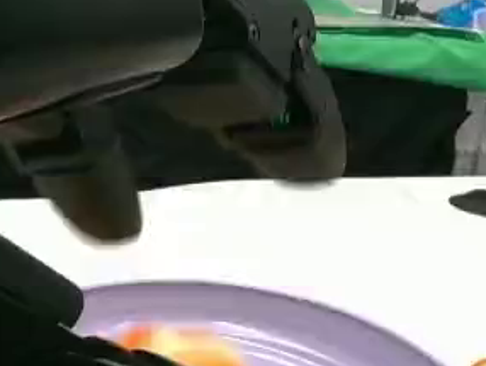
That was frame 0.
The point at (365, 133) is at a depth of 87.7 cm.
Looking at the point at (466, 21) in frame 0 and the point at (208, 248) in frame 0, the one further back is the point at (466, 21) in frame 0.
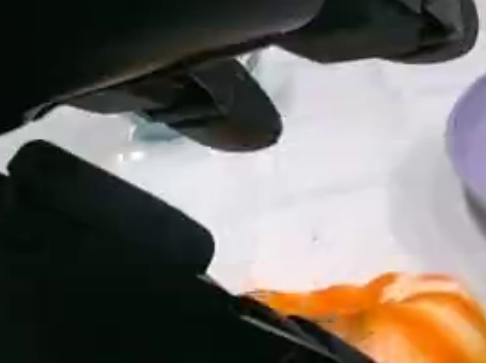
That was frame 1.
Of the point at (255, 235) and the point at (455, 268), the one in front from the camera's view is the point at (455, 268).
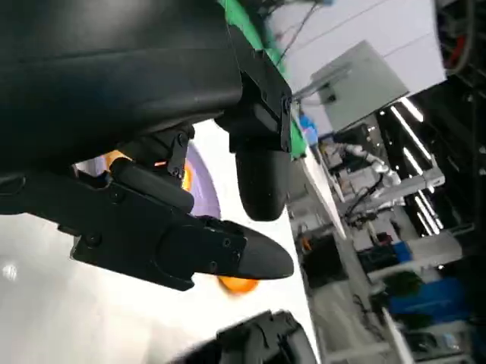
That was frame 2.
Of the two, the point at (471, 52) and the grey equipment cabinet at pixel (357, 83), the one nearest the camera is the grey equipment cabinet at pixel (357, 83).
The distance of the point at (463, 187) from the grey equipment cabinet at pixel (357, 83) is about 421.2 cm.
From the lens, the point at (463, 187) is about 456.1 cm away.
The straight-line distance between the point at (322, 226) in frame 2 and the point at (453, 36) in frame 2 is 398.9 cm.
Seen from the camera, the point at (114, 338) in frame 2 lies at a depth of 22.4 cm.
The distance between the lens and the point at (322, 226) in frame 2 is 253.9 cm.
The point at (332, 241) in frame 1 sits 33.1 cm from the camera.
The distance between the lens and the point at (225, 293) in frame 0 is 30.2 cm.
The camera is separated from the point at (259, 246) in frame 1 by 34.5 cm.
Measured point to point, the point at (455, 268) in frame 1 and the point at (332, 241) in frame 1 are 6.2 cm apart.
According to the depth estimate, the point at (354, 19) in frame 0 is 101.5 cm from the camera.
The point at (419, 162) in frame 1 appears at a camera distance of 36.7 cm.
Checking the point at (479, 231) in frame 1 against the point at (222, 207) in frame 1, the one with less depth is the point at (479, 231) in frame 1.
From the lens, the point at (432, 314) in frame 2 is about 464.6 cm away.
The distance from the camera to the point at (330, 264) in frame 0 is 40.5 cm.
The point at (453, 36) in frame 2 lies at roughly 439.0 cm from the camera.
